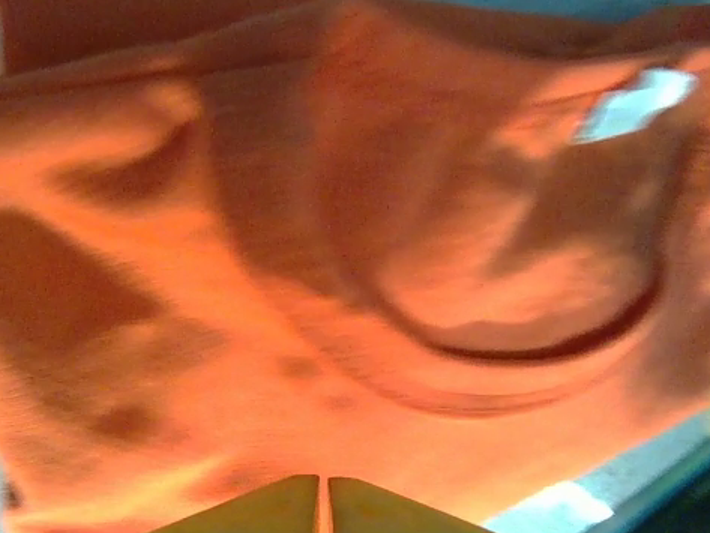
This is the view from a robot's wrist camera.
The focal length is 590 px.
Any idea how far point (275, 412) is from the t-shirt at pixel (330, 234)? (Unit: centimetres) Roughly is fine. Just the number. 4
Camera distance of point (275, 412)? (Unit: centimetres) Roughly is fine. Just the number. 11
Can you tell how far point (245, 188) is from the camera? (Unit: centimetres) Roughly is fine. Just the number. 9
